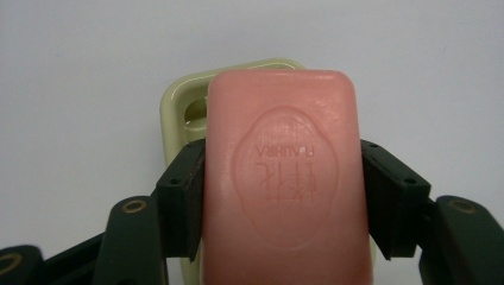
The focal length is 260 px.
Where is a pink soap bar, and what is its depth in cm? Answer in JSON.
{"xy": [285, 236], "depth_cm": 7.5}
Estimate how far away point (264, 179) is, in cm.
7.8
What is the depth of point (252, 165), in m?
0.079
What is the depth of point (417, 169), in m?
0.157
